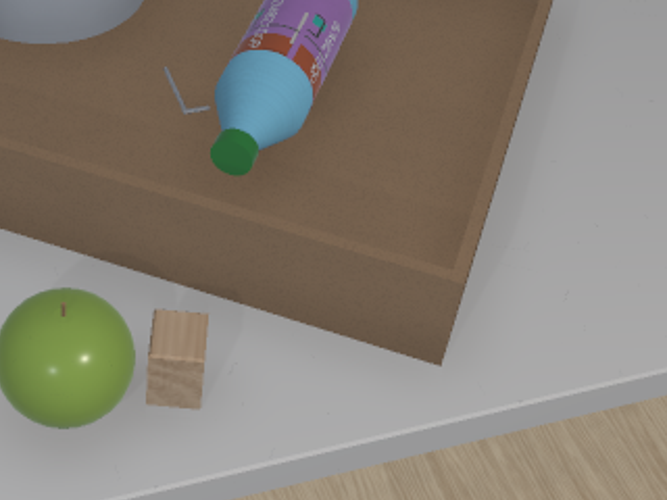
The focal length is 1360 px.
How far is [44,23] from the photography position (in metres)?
0.991

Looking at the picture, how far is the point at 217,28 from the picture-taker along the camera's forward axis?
41.05 inches

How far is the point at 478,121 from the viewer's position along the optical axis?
3.284 feet

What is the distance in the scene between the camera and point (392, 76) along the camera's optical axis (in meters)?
1.026

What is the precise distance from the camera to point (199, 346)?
0.767 m

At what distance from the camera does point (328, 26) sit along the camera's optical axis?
96.9cm

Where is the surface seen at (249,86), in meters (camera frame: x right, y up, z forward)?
(-0.056, 0.110, 0.908)

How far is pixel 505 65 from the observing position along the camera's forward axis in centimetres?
105.0

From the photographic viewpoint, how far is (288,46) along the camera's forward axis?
0.932 meters

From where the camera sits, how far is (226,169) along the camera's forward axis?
0.903m
